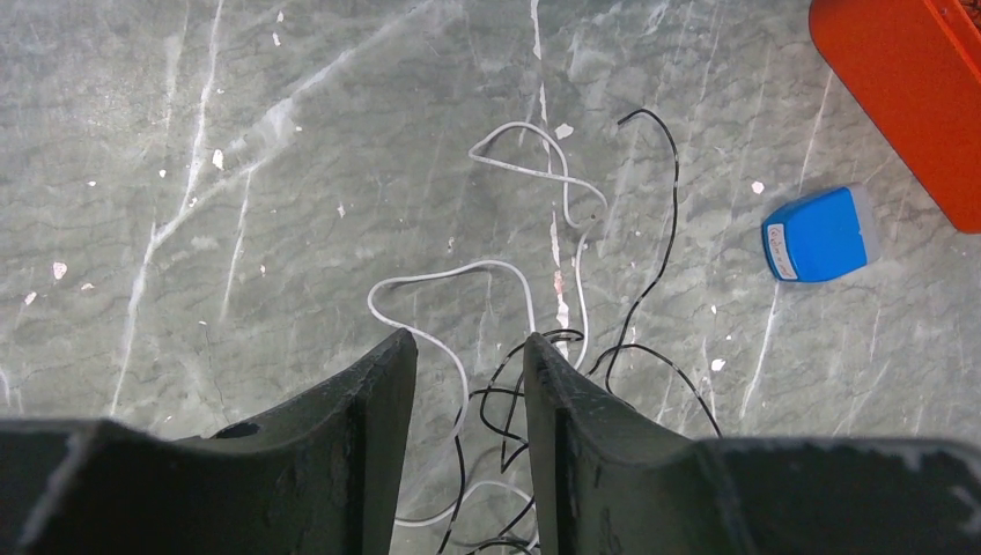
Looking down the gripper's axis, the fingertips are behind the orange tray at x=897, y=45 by 161 mm.
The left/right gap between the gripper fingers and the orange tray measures 203 mm to the right.
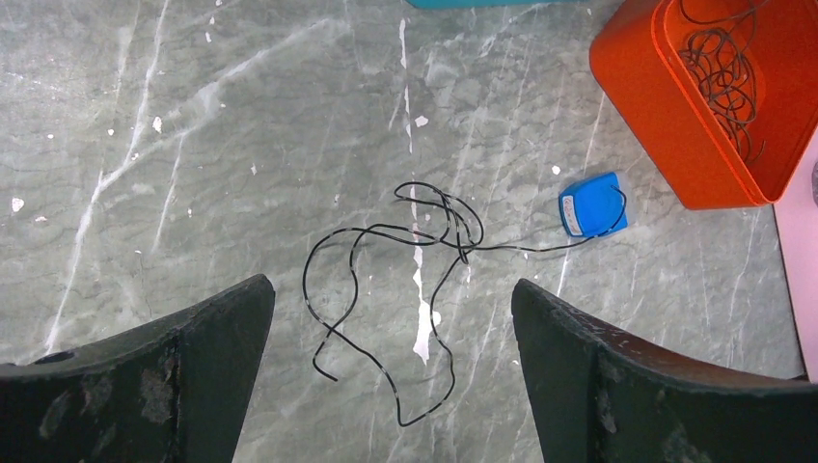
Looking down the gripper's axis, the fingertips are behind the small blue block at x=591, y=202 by 123 mm.
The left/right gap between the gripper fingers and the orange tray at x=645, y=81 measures 175 mm to the right.
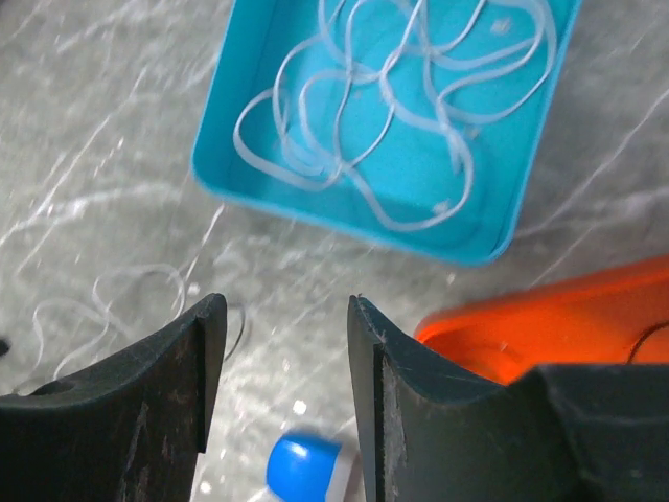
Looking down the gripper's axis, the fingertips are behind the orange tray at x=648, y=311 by 54 mm.
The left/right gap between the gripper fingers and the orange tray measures 198 mm to the right.
